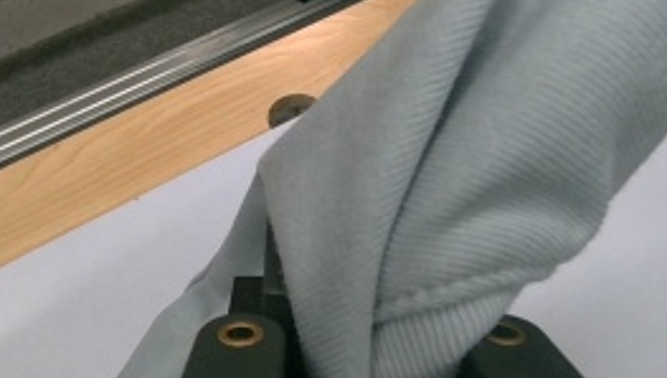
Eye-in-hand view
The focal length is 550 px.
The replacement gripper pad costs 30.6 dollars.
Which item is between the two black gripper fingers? The grey ribbed fabric
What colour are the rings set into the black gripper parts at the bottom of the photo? Gold or brass
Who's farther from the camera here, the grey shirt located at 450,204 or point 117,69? Point 117,69
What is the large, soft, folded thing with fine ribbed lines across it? A piece of fabric
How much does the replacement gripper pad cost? The replacement gripper pad costs 30.6 dollars.
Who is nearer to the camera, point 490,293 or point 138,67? Point 490,293
